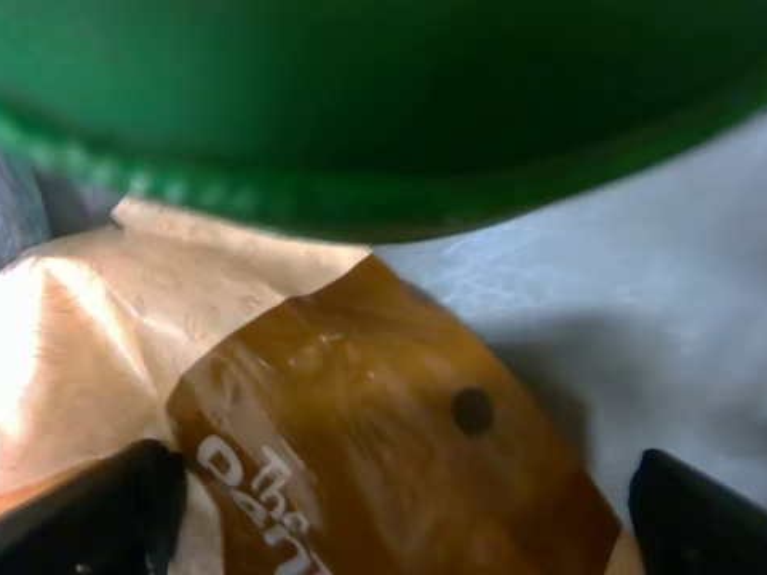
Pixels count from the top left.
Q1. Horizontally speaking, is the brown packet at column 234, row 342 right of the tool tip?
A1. no

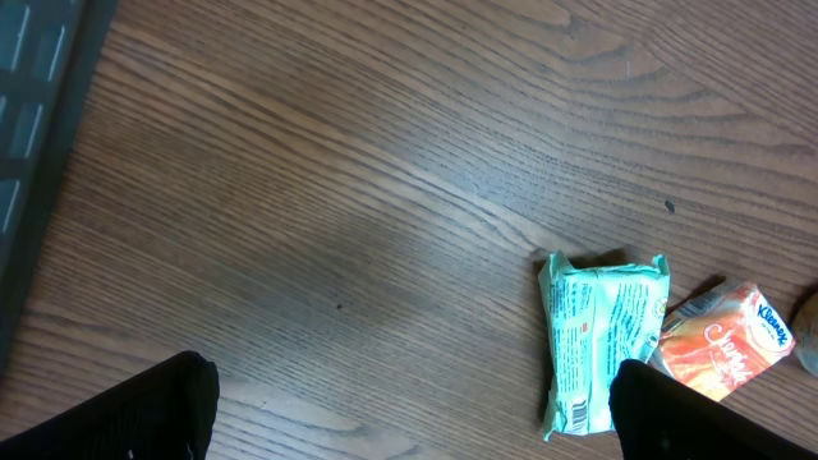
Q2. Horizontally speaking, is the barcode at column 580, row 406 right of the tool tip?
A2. yes

